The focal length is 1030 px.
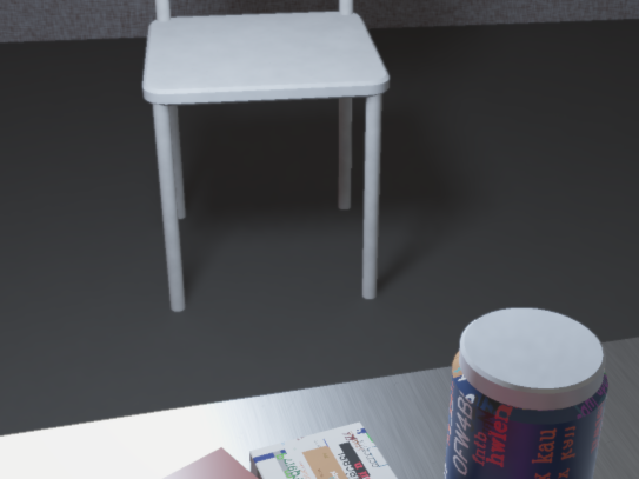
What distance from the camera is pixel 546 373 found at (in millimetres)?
559

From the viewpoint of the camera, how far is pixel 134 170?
8.420 ft

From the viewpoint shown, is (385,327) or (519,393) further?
(385,327)

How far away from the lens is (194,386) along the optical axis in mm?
1810

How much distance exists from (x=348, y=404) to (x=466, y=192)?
1.75 m

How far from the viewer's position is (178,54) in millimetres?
1945

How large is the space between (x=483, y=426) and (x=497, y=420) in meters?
0.01

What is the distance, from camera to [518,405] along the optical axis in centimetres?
55.4

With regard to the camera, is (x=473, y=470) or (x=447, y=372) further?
(x=447, y=372)

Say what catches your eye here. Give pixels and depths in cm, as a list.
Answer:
- jar [524,418]: 55.5 cm

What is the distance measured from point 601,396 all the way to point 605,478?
13.6cm

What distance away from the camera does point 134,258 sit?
2.19 meters

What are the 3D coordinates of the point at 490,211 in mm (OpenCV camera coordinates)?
(393, -65, 2372)

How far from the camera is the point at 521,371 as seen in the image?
561 millimetres

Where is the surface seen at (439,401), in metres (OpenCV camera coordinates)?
(0.088, 0.119, 0.753)

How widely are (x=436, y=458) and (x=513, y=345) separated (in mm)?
151

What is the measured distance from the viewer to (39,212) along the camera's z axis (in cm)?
237.4
